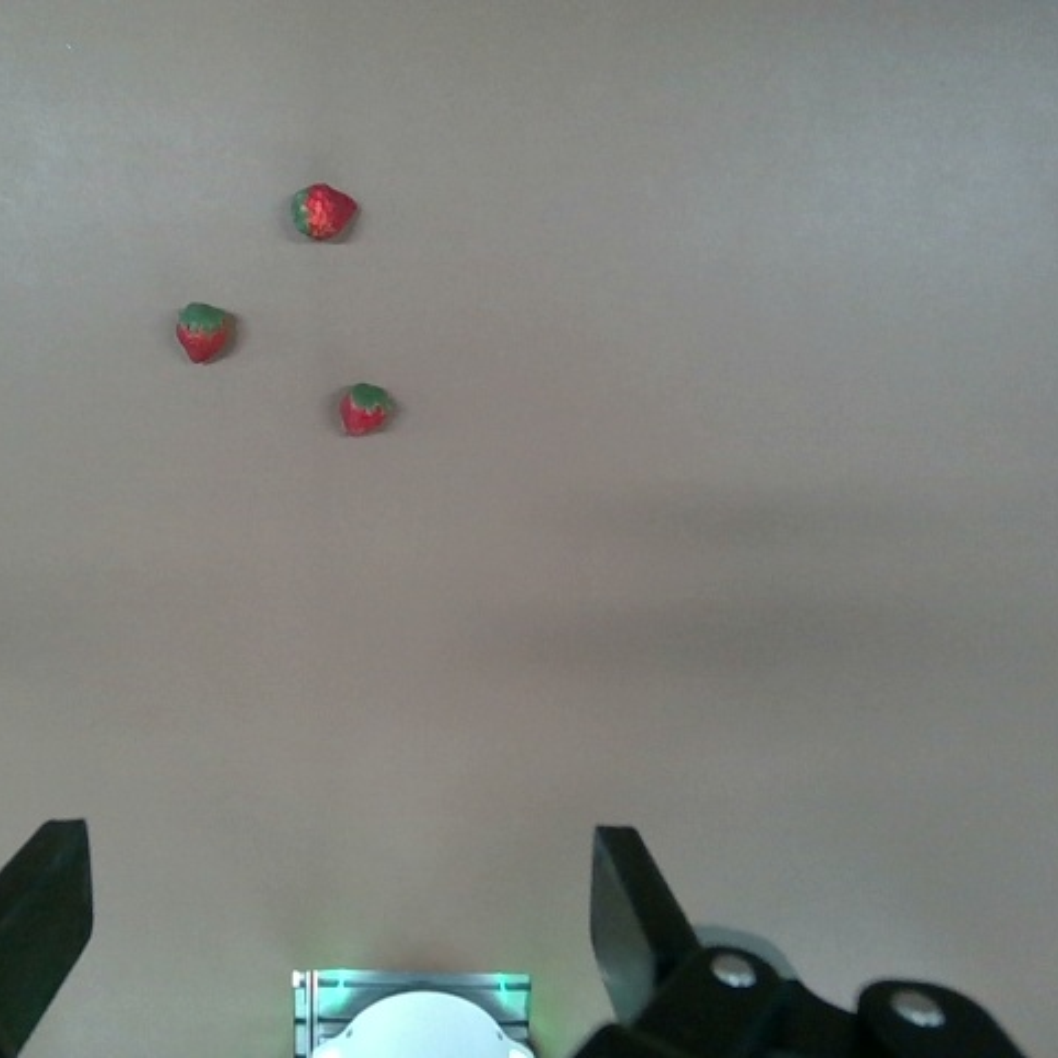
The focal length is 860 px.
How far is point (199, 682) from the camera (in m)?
0.63
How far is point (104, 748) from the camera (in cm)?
64.6
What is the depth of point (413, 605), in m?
0.61
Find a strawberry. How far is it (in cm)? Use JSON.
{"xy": [325, 210], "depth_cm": 51.7}
